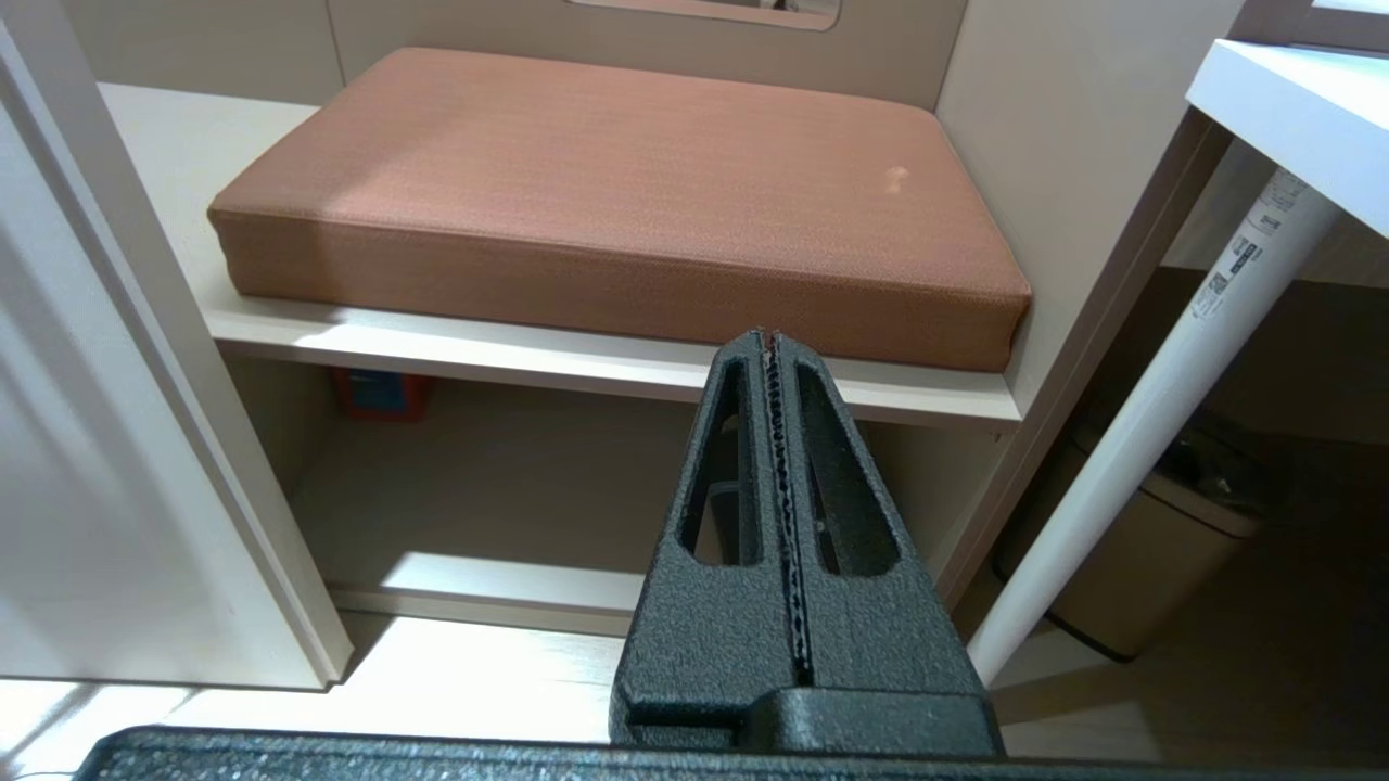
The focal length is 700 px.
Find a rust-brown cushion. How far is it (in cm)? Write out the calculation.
Pixel: (620, 184)
Endpoints: (254, 162), (1005, 242)
Apparent span = sqrt((1005 - 254)^2 + (242 - 162)^2) = 755 px
Real span: about 66.1 cm
Depth = focal length * real span / apparent span = 700 * 66.1 / 755 = 61.3 cm
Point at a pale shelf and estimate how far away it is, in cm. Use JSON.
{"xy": [543, 363], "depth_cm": 58.1}
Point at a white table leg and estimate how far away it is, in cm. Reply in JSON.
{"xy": [1171, 400], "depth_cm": 46.6}
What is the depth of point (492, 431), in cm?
97.5
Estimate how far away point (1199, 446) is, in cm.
76.0
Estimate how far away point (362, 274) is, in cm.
58.6
